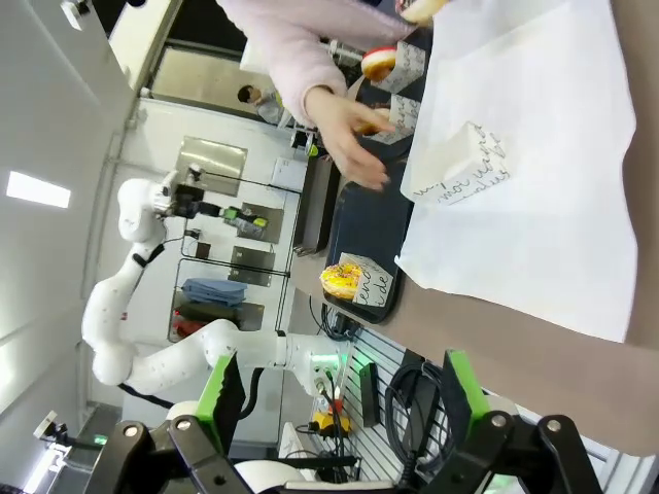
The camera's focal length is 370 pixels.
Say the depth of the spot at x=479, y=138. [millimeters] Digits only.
334

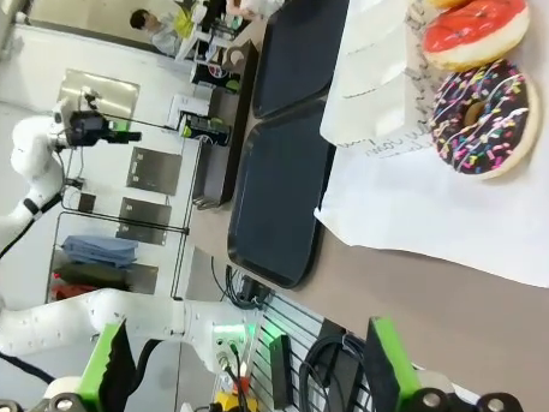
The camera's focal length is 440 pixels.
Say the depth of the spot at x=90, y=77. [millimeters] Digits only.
3820

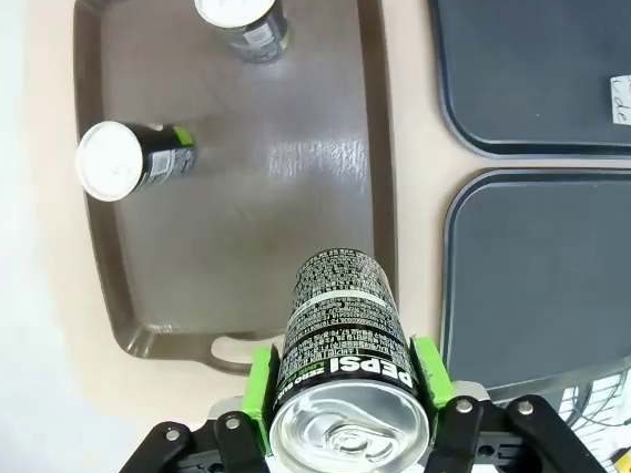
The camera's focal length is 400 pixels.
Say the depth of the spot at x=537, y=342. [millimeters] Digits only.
406

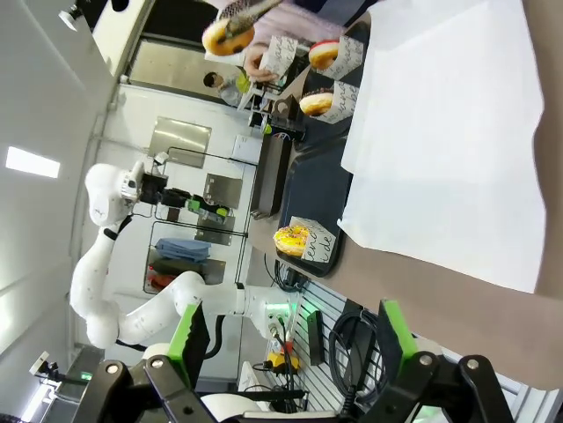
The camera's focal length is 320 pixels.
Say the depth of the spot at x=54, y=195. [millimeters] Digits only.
2721

